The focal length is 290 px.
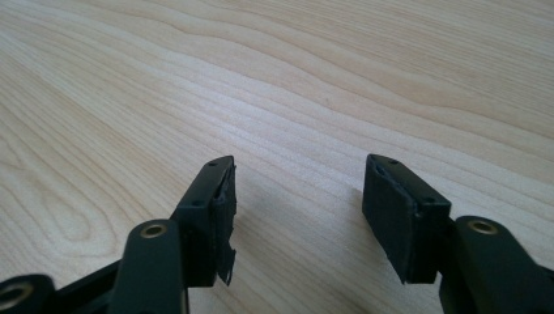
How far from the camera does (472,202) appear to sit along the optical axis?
0.358 ft

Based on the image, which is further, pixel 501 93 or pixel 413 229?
pixel 501 93

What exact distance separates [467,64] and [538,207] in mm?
74

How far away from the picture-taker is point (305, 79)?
0.14 m

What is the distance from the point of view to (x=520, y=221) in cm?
10.5

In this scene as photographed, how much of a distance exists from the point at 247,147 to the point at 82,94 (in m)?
0.10

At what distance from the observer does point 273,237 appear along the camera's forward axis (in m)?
0.11

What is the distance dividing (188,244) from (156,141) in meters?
0.08

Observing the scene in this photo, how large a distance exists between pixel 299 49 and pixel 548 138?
0.12 meters

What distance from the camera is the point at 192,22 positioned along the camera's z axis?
17.1 centimetres

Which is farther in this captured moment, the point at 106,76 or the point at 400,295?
the point at 106,76

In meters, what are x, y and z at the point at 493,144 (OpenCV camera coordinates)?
(0.092, -0.005, 0.120)

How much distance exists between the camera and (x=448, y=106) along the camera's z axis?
13.0 centimetres

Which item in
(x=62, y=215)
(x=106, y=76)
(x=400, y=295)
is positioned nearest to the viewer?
(x=400, y=295)

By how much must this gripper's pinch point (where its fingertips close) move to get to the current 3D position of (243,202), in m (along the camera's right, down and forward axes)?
(-0.022, 0.012, 0.002)

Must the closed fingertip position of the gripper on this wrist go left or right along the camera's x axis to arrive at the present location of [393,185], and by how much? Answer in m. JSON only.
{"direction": "right", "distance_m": 0.022}

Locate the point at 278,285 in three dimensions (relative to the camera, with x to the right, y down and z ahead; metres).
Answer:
(0.001, 0.044, 0.098)

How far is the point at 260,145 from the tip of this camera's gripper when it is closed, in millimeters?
24

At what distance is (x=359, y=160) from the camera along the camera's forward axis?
12.0cm

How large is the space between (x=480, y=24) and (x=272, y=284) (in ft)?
0.57

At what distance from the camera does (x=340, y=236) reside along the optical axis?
0.11 metres

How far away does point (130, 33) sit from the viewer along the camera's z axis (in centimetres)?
17.0

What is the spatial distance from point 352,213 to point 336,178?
1.6cm

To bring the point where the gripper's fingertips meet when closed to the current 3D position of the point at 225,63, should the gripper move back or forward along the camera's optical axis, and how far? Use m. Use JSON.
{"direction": "forward", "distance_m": 0.040}

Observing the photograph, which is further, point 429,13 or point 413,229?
point 429,13

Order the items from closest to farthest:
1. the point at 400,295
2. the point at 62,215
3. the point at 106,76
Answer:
the point at 400,295 < the point at 62,215 < the point at 106,76

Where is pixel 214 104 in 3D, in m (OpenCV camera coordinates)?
(-0.030, -0.026, 0.140)
